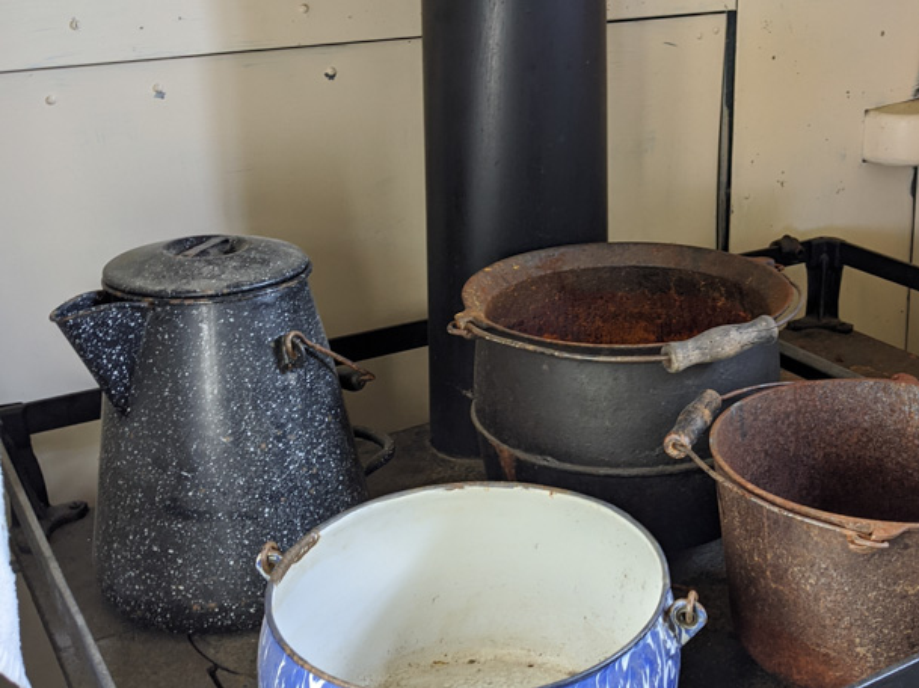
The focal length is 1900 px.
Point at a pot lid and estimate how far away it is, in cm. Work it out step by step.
Position in the image: (204, 266)
Edges: (103, 275), (310, 260)
Apparent size = √((310 − 103)² + (275 − 260)²) = 208 px
Physical size ≈ 13.0 cm
Depth = focal length × physical size ÷ apparent size = 1900 × 13.0 ÷ 208 = 118.8 cm
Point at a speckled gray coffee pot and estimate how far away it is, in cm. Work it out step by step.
Position in the image: (207, 424)
Edges: (204, 628), (213, 236)
Apparent size = √((213 − 204)² + (628 − 236)²) = 392 px
Physical size ≈ 24.5 cm
Depth = focal length × physical size ÷ apparent size = 1900 × 24.5 ÷ 392 = 118.8 cm
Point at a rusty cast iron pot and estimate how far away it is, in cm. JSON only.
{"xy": [874, 522], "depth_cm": 106.4}
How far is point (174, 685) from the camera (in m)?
1.19
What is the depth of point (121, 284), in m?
1.17
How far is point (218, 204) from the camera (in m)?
1.48
